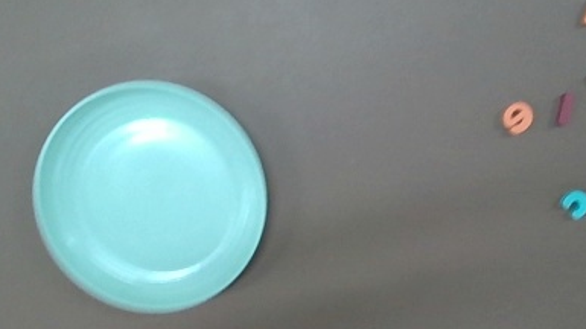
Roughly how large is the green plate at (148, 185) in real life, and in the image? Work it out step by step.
True size ≈ 19.7 cm
Edge pixels: (34, 196), (265, 196)
Size in pixels = 265 - 34 = 231 px
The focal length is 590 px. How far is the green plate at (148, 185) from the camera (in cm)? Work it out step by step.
Depth = focal length · true size / size in pixels = 590 · 19.7 / 231 = 50.3 cm
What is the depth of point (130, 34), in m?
0.498
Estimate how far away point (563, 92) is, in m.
0.520
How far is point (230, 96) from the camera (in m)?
0.512
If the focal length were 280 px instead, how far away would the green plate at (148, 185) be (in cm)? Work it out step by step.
Depth = focal length · true size / size in pixels = 280 · 19.7 / 231 = 23.9 cm
